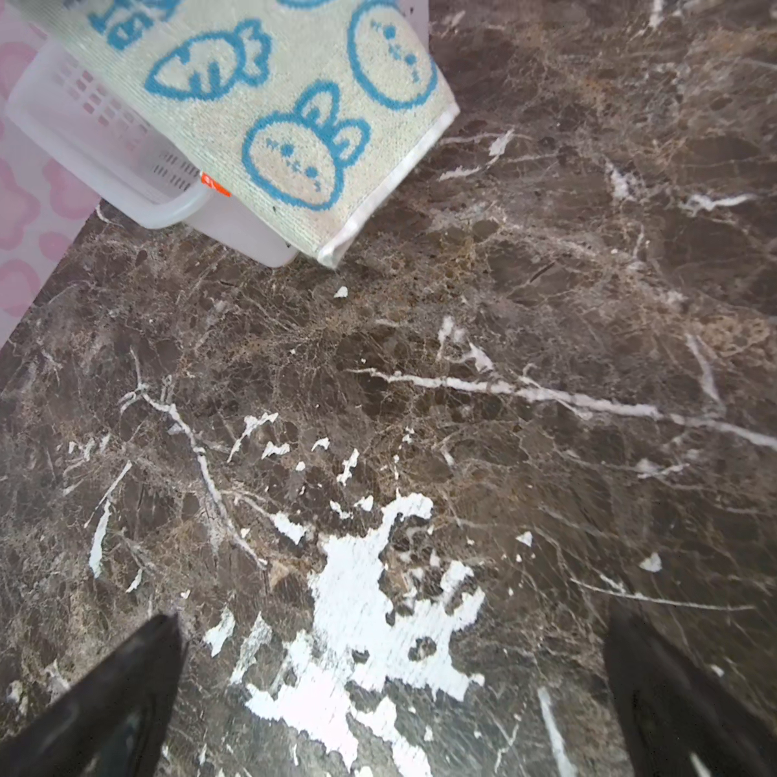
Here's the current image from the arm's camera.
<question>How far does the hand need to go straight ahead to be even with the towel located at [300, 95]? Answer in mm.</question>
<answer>219 mm</answer>
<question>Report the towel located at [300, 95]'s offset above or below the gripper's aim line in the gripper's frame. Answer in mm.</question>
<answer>115 mm up</answer>
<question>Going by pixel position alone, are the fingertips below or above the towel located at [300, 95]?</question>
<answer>Below</answer>
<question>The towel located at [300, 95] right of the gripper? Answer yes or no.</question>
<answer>No</answer>
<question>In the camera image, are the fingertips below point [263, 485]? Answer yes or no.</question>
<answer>Yes</answer>
